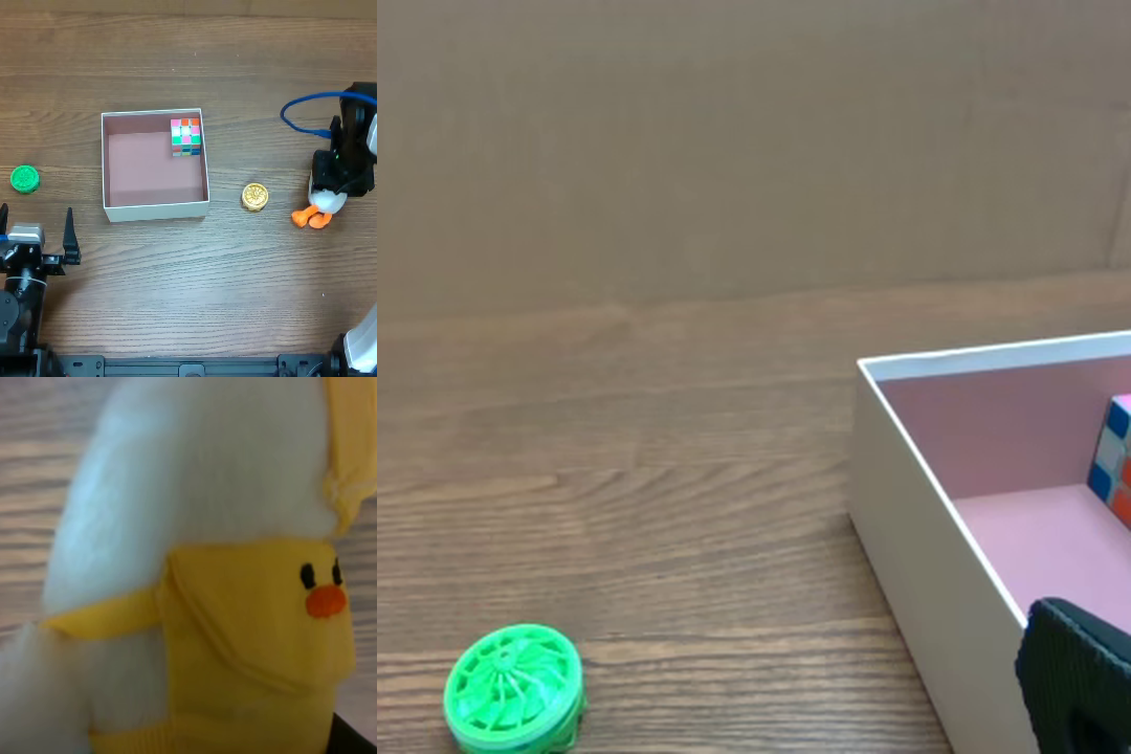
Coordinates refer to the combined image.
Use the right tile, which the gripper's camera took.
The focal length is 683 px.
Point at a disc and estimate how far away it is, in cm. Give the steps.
Location: (516, 690)
Endpoints: (445, 689), (583, 689)
Size in the image = 583 - 445 = 138 px
Real size ≈ 5.1 cm
Distance from the camera = focal length * real size / size in the image = 683 * 5.1 / 138 = 25.2 cm
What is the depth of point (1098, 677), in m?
0.078
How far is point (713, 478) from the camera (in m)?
0.386
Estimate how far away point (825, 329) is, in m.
0.537
